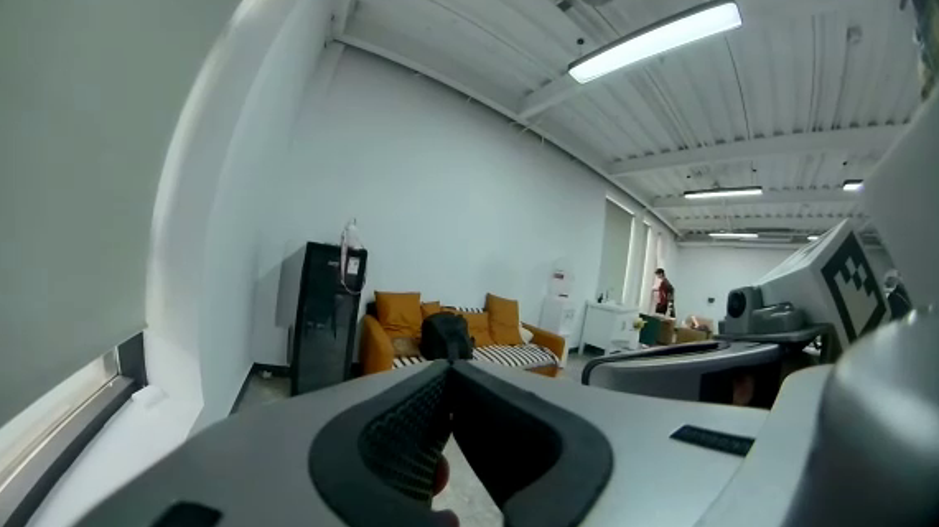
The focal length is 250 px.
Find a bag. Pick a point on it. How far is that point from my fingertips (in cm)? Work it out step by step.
Where the fingertips would meet: pixel (461, 354), depth ≈ 11.0 cm
Bag: pixel (445, 335), depth ≈ 151.5 cm
Forward = object depth − fingertip depth = 151.5 − 11.0 = 140.5 cm
Right of the fingertips ≈ 0.0 cm
Down from the fingertips ≈ 54.9 cm
Straight-line distance = √(forward² + right² + down²) = √(140.5² + 0.0² + 54.9²) = 150.8 cm
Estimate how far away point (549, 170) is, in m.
2.751
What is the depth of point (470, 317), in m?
2.153
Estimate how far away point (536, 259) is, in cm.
265.1
